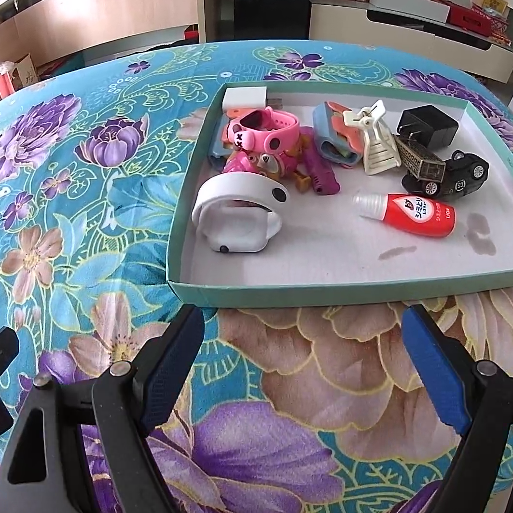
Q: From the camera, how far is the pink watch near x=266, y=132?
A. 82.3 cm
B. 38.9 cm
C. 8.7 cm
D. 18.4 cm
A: D. 18.4 cm
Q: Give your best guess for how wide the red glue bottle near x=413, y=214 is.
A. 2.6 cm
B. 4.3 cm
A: A. 2.6 cm
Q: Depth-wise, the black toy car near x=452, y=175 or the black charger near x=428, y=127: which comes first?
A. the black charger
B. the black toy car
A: B. the black toy car
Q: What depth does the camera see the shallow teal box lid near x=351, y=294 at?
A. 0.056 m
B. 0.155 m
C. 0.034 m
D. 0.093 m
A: B. 0.155 m
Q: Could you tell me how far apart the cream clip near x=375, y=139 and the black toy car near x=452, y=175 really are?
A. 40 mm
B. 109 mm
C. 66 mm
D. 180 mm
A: C. 66 mm
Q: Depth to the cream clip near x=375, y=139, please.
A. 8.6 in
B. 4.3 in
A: A. 8.6 in
